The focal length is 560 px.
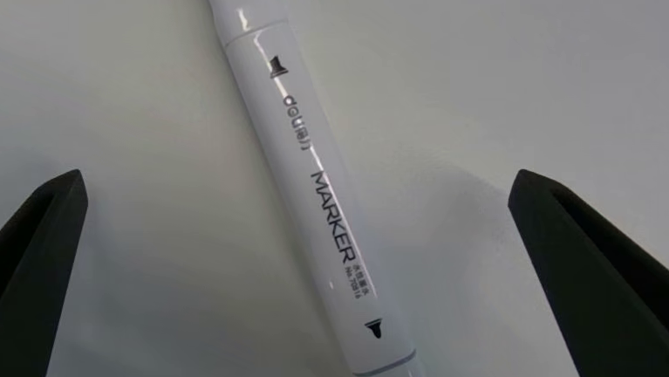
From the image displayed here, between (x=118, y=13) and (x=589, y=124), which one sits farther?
(x=589, y=124)

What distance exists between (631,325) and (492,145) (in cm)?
7.0

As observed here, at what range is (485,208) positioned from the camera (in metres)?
0.15

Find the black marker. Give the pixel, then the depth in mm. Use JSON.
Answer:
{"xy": [307, 181], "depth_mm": 124}

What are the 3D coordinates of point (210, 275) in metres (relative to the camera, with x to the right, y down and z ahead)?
(-0.031, 0.021, 0.135)

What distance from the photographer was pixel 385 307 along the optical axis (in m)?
0.13

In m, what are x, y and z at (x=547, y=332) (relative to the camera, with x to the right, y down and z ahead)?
(0.054, 0.037, 0.151)

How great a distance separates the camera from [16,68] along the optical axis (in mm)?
128

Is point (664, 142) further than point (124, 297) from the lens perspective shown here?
Yes

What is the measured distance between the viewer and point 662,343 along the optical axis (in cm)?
8.0

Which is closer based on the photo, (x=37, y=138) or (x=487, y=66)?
(x=37, y=138)

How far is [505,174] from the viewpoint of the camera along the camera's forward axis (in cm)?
14.9

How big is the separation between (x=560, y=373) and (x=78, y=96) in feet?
0.46

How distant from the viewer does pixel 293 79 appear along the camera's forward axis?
12.4 cm

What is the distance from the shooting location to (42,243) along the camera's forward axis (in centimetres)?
8.9

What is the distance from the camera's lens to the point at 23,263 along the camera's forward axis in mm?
83

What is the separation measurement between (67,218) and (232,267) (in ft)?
0.15

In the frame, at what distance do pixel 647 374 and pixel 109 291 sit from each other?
0.358ft
